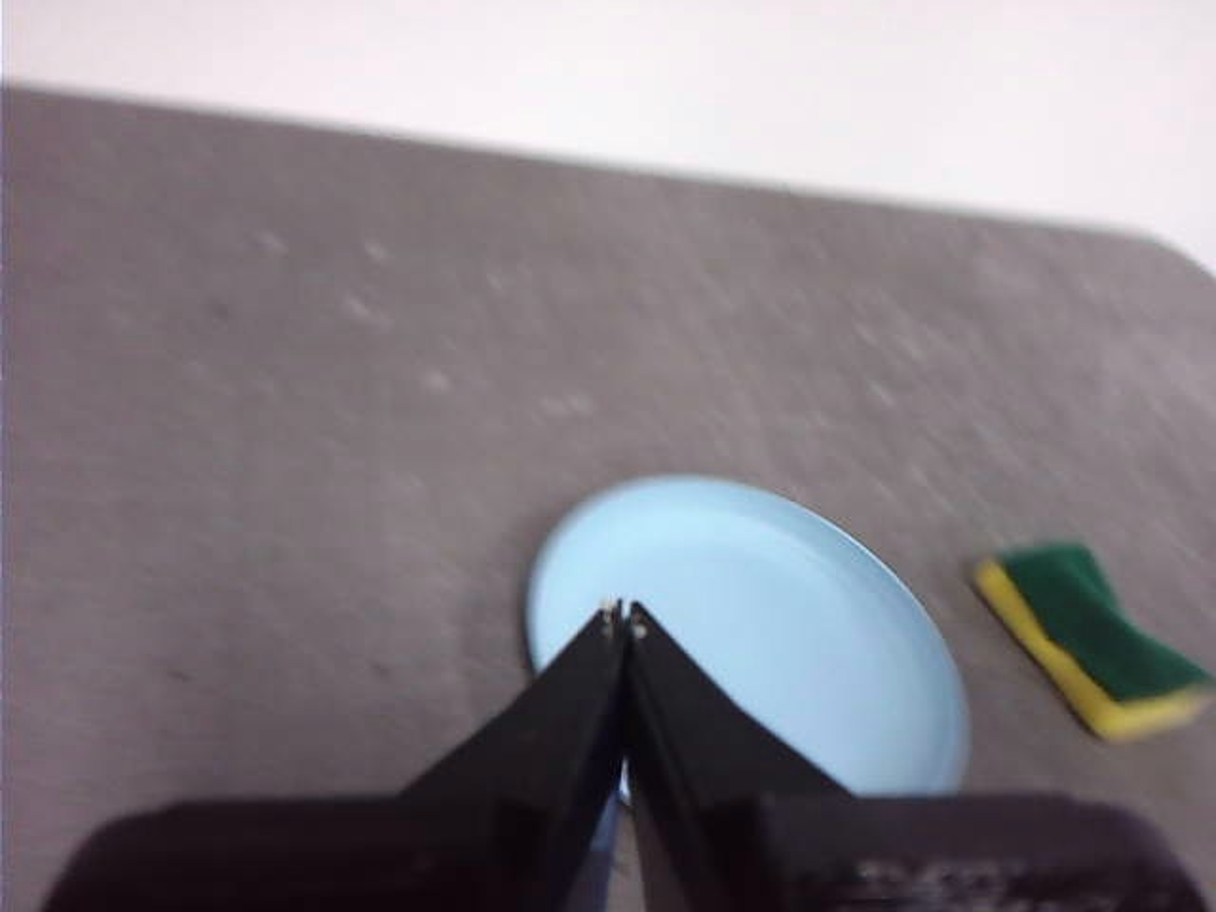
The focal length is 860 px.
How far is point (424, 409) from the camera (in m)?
0.478
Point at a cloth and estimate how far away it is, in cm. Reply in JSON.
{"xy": [1093, 637], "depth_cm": 43.9}
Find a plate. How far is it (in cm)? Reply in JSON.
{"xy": [760, 637], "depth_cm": 41.4}
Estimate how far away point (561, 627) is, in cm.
38.6
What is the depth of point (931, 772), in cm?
36.2
